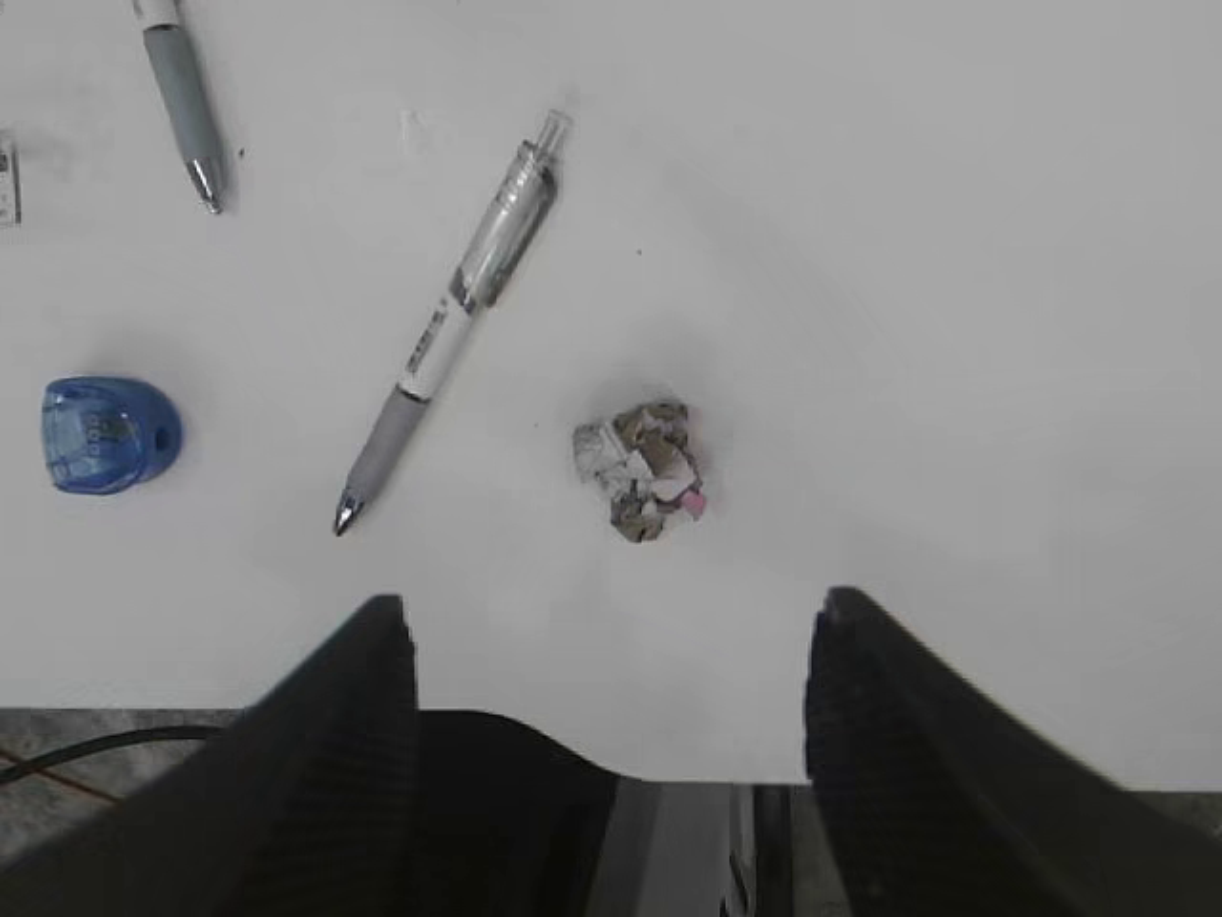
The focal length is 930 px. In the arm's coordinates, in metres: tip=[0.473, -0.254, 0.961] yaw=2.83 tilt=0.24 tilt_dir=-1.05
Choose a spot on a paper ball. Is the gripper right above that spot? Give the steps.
Paper ball: pixel (644, 469)
Going straight down, the gripper lands at: (697, 358)
Gap right in the image ≈ -0.013 m
Gap up in the image ≈ -0.026 m
Image right, in the arm's axes = (cos(yaw), sin(yaw)) = (cos(2.83), sin(2.83)) = (-0.952, 0.307)
Image up, in the arm's axes = (-sin(yaw), cos(yaw)) = (-0.307, -0.952)
Move = gap right × image right + gap up × image up = -0.013 × (-0.952, 0.307) + (-0.026) × (-0.307, -0.952) = (0.020, 0.021) m
New position = tip + move = (0.473, -0.254) + (0.020, 0.021) = (0.493, -0.233) m
Distance to move = √(0.020² + 0.021²) = 0.029 m
Lined up (within 0.02 m)? 0.029 ≥ 0.02, so no
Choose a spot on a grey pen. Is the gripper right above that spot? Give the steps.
Grey pen: pixel (449, 325)
Going straight down, the gripper lands at: (697, 358)
Gap right in the image ≈ -0.075 m
Gap up in the image ≈ 0.010 m
Image right, in the arm's axes = (cos(yaw), sin(yaw)) = (cos(2.83), sin(2.83)) = (-0.952, 0.307)
Image up, in the arm's axes = (-sin(yaw), cos(yaw)) = (-0.307, -0.952)
Move = gap right × image right + gap up × image up = -0.075 × (-0.952, 0.307) + 0.010 × (-0.307, -0.952) = (0.068, -0.033) m
New position = tip + move = (0.473, -0.254) + (0.068, -0.033) = (0.541, -0.287) m
Distance to move = √(0.068² + (-0.033)²) = 0.076 m
Lined up (within 0.02 m)? 0.076 ≥ 0.02, so no
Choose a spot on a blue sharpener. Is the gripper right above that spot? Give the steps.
Blue sharpener: pixel (107, 432)
Going straight down, the gripper lands at: (697, 358)
Gap right in the image ≈ -0.186 m
Gap up in the image ≈ -0.026 m
Image right, in the arm's axes = (cos(yaw), sin(yaw)) = (cos(2.83), sin(2.83)) = (-0.952, 0.307)
Image up, in the arm's axes = (-sin(yaw), cos(yaw)) = (-0.307, -0.952)
Move = gap right × image right + gap up × image up = -0.186 × (-0.952, 0.307) + (-0.026) × (-0.307, -0.952) = (0.185, -0.032) m
New position = tip + move = (0.473, -0.254) + (0.185, -0.032) = (0.658, -0.286) m
Distance to move = √(0.185² + (-0.032)²) = 0.188 m
Lined up (within 0.02 m)? 0.188 ≥ 0.02, so no
